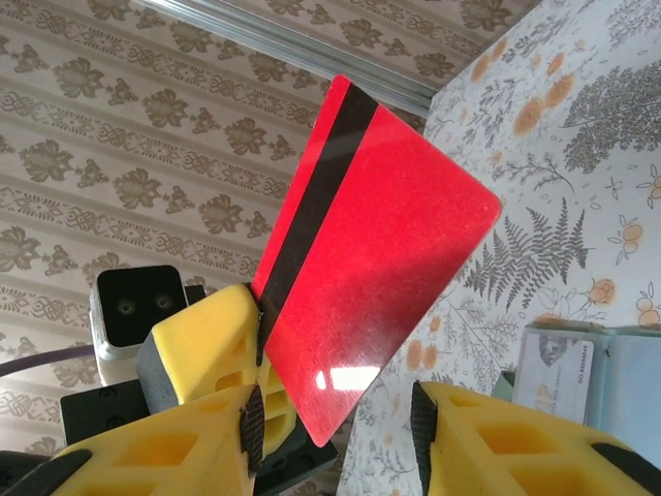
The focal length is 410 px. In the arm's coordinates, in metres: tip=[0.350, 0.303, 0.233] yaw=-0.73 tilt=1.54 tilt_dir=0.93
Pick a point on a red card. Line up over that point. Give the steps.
Red card: at (382, 219)
Spot straight below the gripper: (350, 404)
Gap right in the image ≈ 0.040 m
Gap up in the image ≈ 0.015 m
Image right, in the arm's axes = (cos(yaw), sin(yaw)) = (cos(-0.73), sin(-0.73)) = (0.745, -0.667)
Image up, in the arm's axes = (-sin(yaw), cos(yaw)) = (0.667, 0.745)
Move = gap right × image right + gap up × image up = 0.040 × (0.745, -0.667) + 0.015 × (0.667, 0.745) = (0.040, -0.016) m
New position = tip + move = (0.350, 0.303) + (0.040, -0.016) = (0.390, 0.287) m
Length of the move = √(0.040² + (-0.016)²) = 0.043 m
Already lined up (within 0.02 m)? 0.043 ≥ 0.02, so no
